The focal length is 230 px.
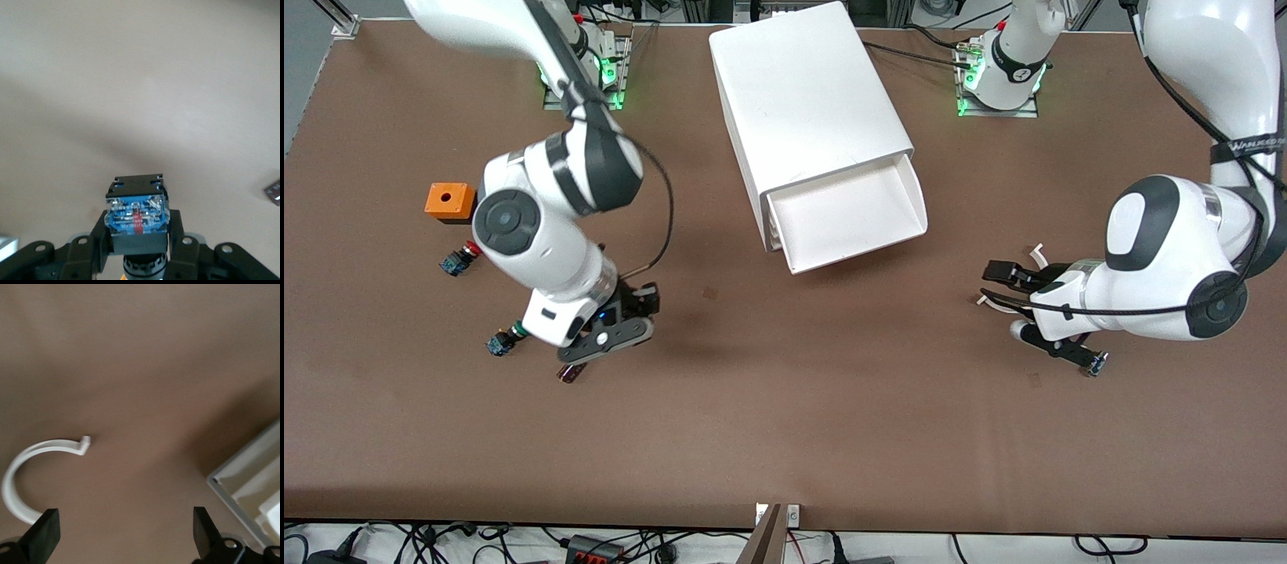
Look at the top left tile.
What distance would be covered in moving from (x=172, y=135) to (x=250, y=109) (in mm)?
135

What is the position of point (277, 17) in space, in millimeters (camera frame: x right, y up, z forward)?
(220, 196, 343)

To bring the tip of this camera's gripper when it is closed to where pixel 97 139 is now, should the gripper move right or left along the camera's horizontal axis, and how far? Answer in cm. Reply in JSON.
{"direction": "left", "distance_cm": 7.3}

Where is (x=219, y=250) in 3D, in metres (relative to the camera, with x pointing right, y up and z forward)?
(0.038, -0.053, 0.105)

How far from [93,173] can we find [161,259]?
276mm

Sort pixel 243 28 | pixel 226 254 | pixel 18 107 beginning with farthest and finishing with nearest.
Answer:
1. pixel 18 107
2. pixel 243 28
3. pixel 226 254

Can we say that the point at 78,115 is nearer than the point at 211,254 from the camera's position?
No

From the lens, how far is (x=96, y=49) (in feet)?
1.269

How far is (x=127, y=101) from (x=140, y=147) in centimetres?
8.2

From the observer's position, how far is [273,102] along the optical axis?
0.349 metres

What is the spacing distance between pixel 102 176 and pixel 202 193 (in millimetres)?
173

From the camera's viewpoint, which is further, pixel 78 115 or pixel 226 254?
pixel 78 115

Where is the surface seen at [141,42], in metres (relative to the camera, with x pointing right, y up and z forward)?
(0.004, 0.161, 0.375)

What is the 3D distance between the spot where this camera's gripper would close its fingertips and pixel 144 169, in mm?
220

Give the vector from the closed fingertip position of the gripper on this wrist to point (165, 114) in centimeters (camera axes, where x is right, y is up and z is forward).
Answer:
(4.2, 10.4, 21.1)

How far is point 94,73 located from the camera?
389 millimetres

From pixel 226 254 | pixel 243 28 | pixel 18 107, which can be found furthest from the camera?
pixel 18 107

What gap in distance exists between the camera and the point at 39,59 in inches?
15.80

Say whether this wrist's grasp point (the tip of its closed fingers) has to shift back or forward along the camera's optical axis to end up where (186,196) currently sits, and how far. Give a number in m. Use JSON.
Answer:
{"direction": "forward", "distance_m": 0.212}

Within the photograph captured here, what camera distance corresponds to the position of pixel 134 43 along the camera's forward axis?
1.236 feet

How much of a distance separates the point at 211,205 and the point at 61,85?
0.327m

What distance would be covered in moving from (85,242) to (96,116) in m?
0.292

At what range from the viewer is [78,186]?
15.80 inches

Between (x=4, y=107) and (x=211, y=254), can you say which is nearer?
(x=211, y=254)

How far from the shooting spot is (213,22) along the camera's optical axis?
0.357m

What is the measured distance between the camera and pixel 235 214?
1.201ft

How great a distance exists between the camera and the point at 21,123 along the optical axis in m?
0.411
